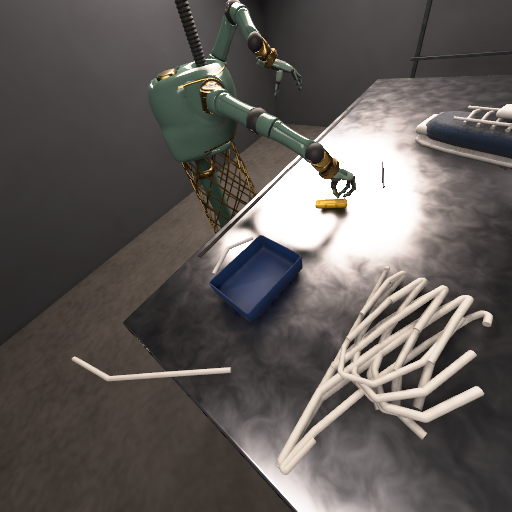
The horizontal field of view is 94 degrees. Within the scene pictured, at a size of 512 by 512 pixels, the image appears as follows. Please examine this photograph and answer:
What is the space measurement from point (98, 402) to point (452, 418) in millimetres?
1742

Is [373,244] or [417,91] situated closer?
[373,244]

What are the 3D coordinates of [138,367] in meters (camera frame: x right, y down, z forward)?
(-0.748, 0.710, 1.513)

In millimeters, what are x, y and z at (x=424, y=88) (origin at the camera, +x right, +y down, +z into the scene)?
(884, -879, 1247)

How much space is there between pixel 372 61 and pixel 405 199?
7.807 ft

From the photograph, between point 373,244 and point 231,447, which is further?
point 231,447

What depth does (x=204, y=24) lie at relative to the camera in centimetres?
217.2

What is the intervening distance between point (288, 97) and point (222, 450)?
361.1cm

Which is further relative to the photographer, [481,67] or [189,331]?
[481,67]

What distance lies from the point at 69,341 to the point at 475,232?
7.789ft

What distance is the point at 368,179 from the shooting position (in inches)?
34.47

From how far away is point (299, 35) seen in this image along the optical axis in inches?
99.54

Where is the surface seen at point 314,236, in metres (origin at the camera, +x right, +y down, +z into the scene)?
(0.186, -0.062, 0.755)

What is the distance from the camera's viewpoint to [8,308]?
183.2 centimetres

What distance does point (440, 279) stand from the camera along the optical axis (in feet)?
1.893

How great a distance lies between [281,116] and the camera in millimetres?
3337

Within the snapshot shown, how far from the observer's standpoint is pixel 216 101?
77.8 centimetres

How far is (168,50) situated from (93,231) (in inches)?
66.25

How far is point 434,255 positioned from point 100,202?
2352 mm

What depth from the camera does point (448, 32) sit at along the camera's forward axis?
6.195ft

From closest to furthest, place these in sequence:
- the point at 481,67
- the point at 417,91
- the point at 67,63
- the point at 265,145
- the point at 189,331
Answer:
the point at 189,331, the point at 417,91, the point at 67,63, the point at 481,67, the point at 265,145

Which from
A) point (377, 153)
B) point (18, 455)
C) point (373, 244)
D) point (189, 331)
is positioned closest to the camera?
point (189, 331)

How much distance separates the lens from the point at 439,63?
2.037 meters
